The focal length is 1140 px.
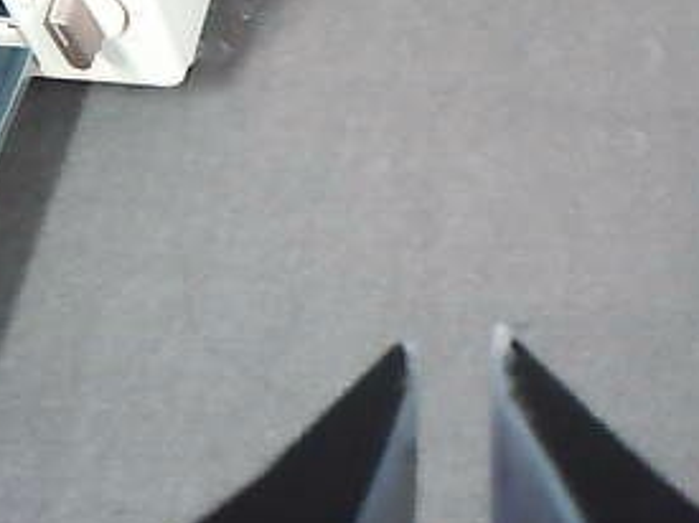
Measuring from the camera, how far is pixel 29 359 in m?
0.492

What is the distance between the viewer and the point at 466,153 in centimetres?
51.5

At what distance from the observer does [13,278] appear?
50.9 centimetres

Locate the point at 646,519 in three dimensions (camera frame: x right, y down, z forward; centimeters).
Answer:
(2.3, 2.0, 9.0)

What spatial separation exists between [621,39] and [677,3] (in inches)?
1.44

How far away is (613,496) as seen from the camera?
0.094 m

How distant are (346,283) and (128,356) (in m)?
0.093

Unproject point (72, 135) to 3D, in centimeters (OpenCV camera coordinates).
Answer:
(-12.6, -5.8, 54.0)

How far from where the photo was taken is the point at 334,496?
0.095m

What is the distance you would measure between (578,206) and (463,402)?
0.103m

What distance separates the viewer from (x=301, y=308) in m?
0.488

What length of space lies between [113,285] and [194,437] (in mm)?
79

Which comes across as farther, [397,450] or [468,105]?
[468,105]

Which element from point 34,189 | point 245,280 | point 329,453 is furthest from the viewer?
point 34,189

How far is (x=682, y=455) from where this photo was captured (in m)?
0.444

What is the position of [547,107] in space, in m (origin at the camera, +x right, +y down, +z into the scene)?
(0.092, -0.071, 0.521)

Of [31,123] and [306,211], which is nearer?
[306,211]

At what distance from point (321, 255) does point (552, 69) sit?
0.469 ft

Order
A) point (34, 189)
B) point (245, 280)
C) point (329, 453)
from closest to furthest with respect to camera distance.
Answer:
point (329, 453) < point (245, 280) < point (34, 189)

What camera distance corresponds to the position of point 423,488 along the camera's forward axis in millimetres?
449

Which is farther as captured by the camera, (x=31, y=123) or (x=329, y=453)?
(x=31, y=123)

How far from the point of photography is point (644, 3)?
0.544m

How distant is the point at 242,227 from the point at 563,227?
0.140 meters
